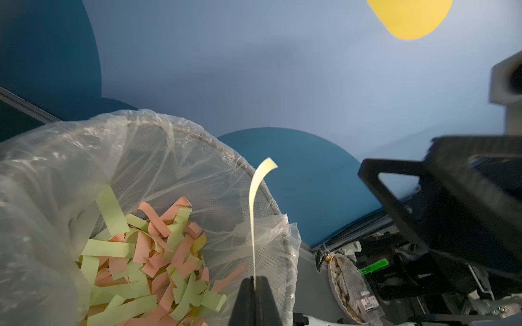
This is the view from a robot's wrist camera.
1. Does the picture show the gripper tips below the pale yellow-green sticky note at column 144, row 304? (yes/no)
No.
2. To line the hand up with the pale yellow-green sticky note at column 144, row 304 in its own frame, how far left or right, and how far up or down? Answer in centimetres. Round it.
15 centimetres left and 16 centimetres down.
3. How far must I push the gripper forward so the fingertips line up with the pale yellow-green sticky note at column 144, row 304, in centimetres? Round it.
8 centimetres.
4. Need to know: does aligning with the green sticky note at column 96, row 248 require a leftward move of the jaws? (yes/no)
Yes.
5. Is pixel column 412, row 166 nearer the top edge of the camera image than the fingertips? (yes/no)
Yes.
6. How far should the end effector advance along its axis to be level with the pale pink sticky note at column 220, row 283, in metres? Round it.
0.12 metres.
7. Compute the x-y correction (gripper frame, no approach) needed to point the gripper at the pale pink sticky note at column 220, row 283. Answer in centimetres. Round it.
6 centimetres left and 18 centimetres down.
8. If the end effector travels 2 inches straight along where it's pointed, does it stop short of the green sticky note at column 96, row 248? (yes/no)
Yes.
